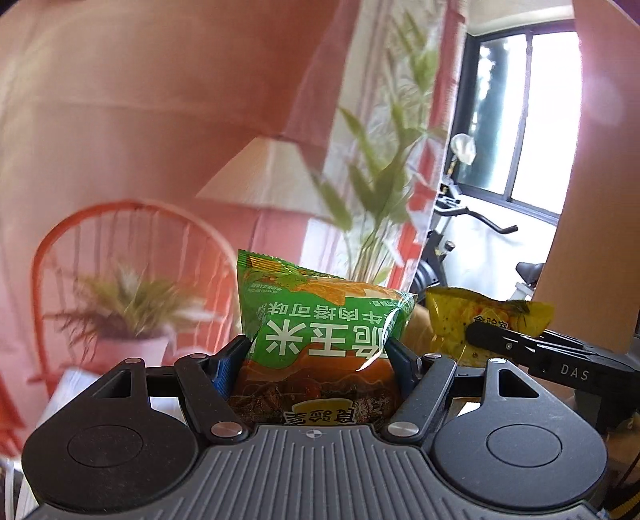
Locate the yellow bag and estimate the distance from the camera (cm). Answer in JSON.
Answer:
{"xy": [471, 317], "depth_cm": 25.6}

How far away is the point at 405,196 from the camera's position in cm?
67.9

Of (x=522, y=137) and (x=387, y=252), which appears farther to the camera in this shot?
(x=522, y=137)

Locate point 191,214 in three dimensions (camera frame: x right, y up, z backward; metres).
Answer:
(-0.194, 0.089, -0.443)

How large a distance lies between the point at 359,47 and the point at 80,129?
0.514 metres

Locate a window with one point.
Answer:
(520,112)

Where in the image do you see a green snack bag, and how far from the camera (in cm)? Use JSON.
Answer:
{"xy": [320, 320], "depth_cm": 12.0}

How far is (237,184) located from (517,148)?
1627 mm

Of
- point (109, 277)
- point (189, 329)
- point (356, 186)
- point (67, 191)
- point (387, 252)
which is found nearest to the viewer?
point (67, 191)

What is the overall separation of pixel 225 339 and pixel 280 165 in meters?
0.350

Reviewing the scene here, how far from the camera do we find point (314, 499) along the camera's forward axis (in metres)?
0.041

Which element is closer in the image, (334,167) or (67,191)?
(67,191)

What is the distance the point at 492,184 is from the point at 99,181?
186.5 centimetres

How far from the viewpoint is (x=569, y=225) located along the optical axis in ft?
1.613

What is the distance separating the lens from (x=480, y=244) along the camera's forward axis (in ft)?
4.677

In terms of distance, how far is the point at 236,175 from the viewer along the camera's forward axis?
18.01 inches

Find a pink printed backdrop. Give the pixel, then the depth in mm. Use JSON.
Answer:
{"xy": [140, 119], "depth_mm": 339}

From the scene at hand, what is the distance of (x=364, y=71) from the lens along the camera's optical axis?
19.44 inches

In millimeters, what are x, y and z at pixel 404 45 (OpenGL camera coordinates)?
(205, 509, -513)

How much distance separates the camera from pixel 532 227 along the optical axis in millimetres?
1100

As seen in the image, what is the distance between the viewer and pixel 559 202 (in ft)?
3.552
